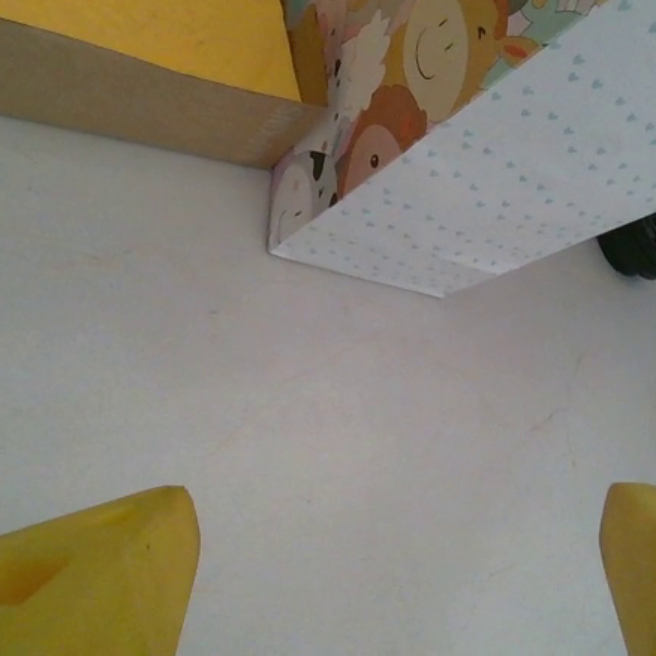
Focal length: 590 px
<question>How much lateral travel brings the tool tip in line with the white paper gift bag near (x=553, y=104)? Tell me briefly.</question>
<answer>Best guess: 50 mm to the right.</answer>
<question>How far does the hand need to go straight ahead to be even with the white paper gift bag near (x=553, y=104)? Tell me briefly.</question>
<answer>Still 125 mm.</answer>
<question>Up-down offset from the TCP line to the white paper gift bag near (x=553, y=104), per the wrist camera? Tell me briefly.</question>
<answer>Roughly 46 mm up.</answer>
